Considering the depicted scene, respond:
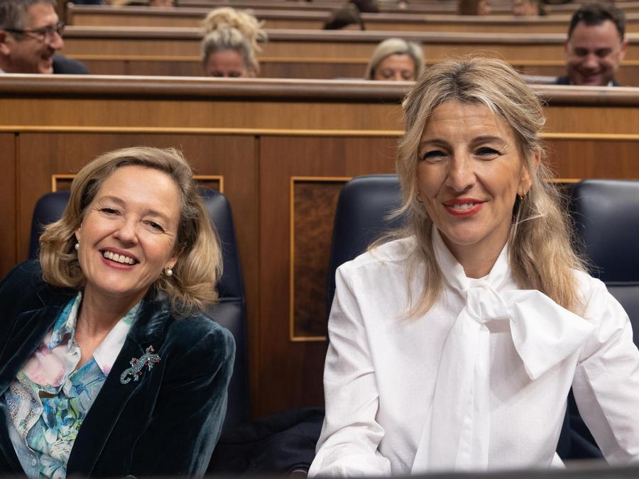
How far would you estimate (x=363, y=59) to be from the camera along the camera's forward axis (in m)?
3.58

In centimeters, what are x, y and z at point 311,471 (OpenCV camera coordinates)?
(-1, 29, 101)

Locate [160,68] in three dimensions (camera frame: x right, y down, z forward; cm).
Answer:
(-68, -74, 351)

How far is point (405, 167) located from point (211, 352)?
0.37m

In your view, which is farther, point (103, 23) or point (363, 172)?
point (103, 23)

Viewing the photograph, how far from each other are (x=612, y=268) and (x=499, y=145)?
0.55 meters

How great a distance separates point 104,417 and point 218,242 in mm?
370

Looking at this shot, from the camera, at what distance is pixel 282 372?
1.66 meters

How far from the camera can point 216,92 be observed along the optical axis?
1.63 m

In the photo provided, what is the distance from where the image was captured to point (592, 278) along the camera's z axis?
108cm

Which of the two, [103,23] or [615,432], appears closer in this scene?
[615,432]

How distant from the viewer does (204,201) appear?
1.44 m

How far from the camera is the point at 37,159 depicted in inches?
63.4

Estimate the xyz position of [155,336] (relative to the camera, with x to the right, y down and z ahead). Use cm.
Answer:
(-23, 14, 115)

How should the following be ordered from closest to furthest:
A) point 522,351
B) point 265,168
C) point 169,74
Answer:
point 522,351, point 265,168, point 169,74

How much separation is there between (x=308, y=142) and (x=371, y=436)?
795mm

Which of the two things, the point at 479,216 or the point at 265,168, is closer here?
the point at 479,216

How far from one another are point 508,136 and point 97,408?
2.11 feet

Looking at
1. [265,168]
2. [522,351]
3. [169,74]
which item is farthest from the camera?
[169,74]

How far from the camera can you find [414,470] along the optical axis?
0.99 m

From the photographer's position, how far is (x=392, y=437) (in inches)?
40.5

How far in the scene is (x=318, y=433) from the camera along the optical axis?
4.28ft

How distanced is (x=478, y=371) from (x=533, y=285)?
144 millimetres
